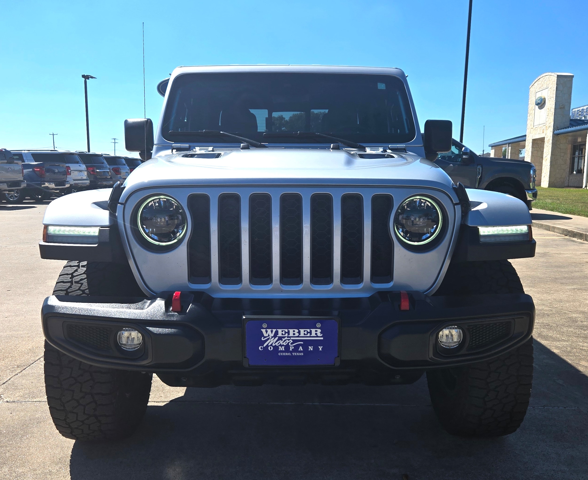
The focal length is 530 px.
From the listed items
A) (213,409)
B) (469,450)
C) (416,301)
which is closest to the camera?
(416,301)

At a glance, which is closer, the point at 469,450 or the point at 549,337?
the point at 469,450

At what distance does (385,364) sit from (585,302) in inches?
161

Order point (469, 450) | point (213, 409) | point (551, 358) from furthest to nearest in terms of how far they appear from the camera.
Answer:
point (551, 358), point (213, 409), point (469, 450)

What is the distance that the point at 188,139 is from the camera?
3.35 meters

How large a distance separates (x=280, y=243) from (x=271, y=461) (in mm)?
1060

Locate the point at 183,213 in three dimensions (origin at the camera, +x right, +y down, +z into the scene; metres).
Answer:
(-0.46, -0.11, 2.24)

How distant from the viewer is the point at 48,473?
2.39 meters

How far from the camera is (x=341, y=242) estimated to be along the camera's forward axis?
223 centimetres

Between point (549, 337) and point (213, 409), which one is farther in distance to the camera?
point (549, 337)

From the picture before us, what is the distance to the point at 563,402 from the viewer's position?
3086 mm

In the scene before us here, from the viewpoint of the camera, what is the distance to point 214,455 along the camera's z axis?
100 inches

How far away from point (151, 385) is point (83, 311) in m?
1.39

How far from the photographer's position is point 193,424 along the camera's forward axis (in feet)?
9.37

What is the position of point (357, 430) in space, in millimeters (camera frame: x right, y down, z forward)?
(333, 997, 2803)

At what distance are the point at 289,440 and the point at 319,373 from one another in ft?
2.19

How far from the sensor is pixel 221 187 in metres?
2.22

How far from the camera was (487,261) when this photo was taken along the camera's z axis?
8.25ft

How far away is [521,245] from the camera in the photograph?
7.89ft

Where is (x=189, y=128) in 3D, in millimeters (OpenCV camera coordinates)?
(-672, -720, 3449)

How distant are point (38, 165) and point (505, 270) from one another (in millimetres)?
19261

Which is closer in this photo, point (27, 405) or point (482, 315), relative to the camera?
point (482, 315)

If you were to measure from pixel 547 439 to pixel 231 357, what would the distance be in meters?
1.71
